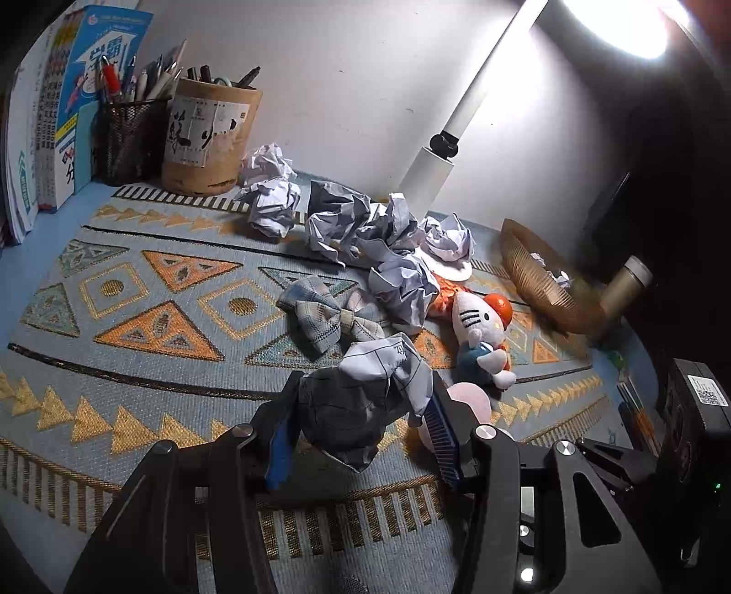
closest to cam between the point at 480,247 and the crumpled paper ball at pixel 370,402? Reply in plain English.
Of the point at 480,247 and the crumpled paper ball at pixel 370,402, the lower depth value goes to the crumpled paper ball at pixel 370,402.
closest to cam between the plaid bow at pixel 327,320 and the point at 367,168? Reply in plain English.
Of the plaid bow at pixel 327,320 and the point at 367,168, the lower depth value goes to the plaid bow at pixel 327,320.
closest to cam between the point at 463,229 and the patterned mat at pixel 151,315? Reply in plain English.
Of the point at 463,229 and the patterned mat at pixel 151,315, the lower depth value goes to the patterned mat at pixel 151,315.
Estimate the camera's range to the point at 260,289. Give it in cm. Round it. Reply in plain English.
Seen from the camera, the point at 260,289 lies at a depth of 20cm.
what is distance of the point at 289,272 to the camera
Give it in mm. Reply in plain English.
In camera coordinates, the point at 289,272 has a depth of 222mm.
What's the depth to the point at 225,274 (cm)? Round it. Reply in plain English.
The range from the camera to the point at 225,274 is 19cm.
